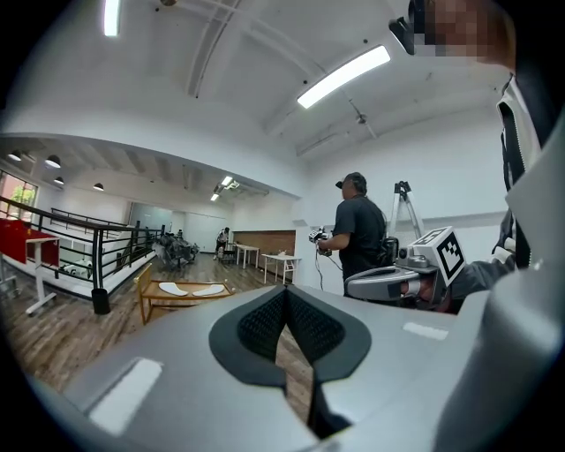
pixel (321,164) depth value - 2.87 m
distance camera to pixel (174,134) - 1.45 m
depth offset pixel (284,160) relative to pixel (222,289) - 1.79 m
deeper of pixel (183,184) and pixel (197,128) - Pixel (183,184)
